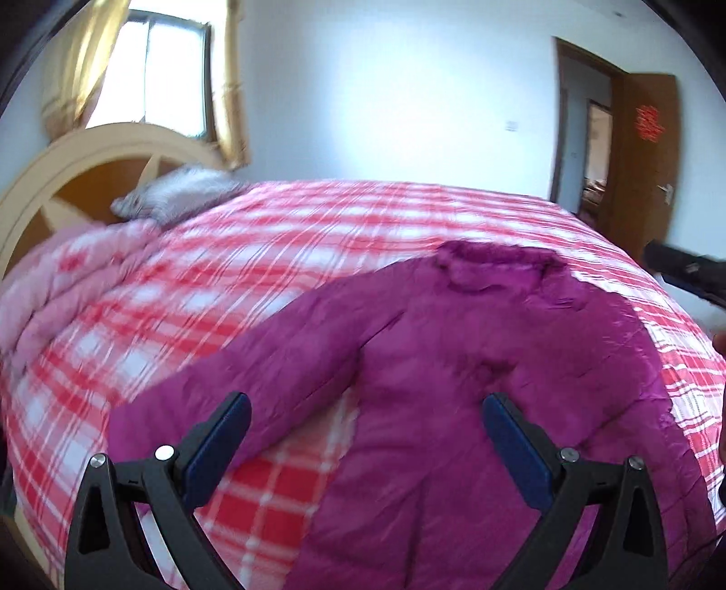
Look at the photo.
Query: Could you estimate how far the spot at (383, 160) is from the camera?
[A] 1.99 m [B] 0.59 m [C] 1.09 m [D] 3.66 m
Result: A
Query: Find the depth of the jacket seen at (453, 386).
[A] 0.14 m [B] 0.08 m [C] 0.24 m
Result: C
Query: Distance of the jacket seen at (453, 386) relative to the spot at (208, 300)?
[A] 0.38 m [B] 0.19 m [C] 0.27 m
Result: A
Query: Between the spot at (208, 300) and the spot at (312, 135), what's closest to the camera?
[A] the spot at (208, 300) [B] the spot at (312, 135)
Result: A
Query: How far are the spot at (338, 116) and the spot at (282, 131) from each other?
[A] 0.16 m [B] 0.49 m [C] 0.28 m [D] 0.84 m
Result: B
